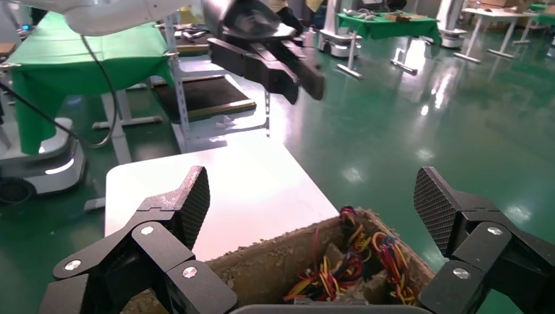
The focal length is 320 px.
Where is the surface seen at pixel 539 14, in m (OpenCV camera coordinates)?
(3.675, -2.008, 4.229)

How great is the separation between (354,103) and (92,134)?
218.2cm

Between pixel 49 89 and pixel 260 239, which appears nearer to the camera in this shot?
pixel 260 239

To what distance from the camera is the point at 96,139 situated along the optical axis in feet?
7.888

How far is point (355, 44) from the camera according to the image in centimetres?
349.3

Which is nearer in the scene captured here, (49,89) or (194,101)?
(49,89)

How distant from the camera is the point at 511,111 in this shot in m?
2.694

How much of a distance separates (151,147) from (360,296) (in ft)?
7.301

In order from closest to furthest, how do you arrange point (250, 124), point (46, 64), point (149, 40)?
point (46, 64) → point (149, 40) → point (250, 124)

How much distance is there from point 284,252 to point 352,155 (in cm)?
178.4

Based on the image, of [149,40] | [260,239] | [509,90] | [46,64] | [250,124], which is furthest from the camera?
[509,90]

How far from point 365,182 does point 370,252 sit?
151.0 cm

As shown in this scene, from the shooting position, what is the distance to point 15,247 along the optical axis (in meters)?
1.550

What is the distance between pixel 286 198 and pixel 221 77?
1.704 meters

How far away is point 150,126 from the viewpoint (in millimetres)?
2638

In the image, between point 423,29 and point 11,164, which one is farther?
point 423,29

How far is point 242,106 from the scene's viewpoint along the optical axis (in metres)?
1.958

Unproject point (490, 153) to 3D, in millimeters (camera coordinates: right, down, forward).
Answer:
(1494, -28, 2140)

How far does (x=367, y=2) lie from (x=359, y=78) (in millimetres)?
2357

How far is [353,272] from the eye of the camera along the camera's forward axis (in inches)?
16.22

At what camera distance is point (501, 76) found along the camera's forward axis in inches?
134.96

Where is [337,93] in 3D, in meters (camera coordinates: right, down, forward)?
(0.590, -0.621, 3.071)

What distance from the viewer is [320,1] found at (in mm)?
4362
